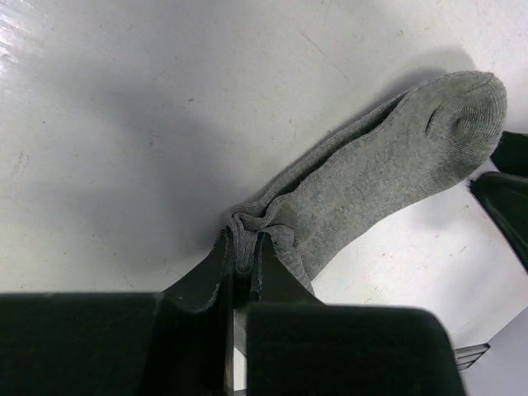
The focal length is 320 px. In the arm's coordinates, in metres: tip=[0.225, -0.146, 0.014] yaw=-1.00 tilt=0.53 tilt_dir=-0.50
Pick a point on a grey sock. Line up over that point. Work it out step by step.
Grey sock: at (422, 142)
Where the gripper would land: (241, 225)
Offset right in the image ≈ 0.093 m
Offset up in the image ≈ 0.030 m
Image right, in the arm's axes = (cos(yaw), sin(yaw)) = (cos(-1.00), sin(-1.00)) = (0.540, -0.841)
Image up, in the arm's axes = (-sin(yaw), cos(yaw)) = (0.841, 0.540)
Move = offset right × image right + offset up × image up = 0.093 × (0.540, -0.841) + 0.030 × (0.841, 0.540) = (0.075, -0.062) m
New position = tip + move = (0.225, -0.146) + (0.075, -0.062) = (0.300, -0.208) m
Distance to move = √(0.075² + (-0.062)²) = 0.097 m
Lined up before moving (within 0.02 m)? 0.097 ≥ 0.02, so no
